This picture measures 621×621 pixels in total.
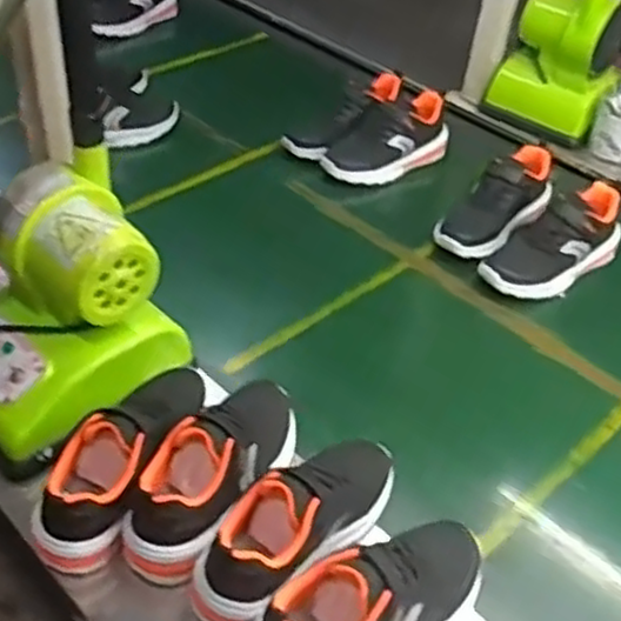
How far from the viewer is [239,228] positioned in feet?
4.76

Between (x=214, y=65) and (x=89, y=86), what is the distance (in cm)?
92.6

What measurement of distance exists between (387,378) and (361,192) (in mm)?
363

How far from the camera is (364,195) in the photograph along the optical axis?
1.41 meters

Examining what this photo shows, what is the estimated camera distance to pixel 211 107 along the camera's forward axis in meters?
1.72

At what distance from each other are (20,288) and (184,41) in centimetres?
108.6

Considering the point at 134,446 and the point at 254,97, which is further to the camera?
the point at 254,97

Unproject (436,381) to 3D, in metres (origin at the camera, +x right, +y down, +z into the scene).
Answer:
(0.232, 0.131, 1.522)

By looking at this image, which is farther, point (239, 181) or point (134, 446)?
point (239, 181)

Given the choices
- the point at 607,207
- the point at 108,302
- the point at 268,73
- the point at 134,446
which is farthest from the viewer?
the point at 268,73

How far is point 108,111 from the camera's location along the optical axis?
1304 mm

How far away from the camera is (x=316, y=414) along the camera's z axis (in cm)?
156.3

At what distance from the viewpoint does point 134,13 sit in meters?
1.69

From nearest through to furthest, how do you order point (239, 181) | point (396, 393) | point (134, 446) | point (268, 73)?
point (134, 446), point (239, 181), point (396, 393), point (268, 73)

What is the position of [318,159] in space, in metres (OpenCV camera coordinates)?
(0.012, -0.248, 1.340)

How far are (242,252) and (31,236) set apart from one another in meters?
0.70

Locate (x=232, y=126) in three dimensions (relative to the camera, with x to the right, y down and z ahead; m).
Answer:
(-0.171, -0.401, 1.771)

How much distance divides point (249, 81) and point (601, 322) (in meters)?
0.86

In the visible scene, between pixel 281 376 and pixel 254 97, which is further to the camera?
pixel 254 97

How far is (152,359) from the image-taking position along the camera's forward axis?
87.2cm

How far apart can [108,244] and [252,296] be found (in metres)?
0.76

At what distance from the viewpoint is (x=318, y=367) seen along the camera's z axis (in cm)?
156.2

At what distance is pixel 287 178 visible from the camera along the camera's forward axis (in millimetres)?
1411
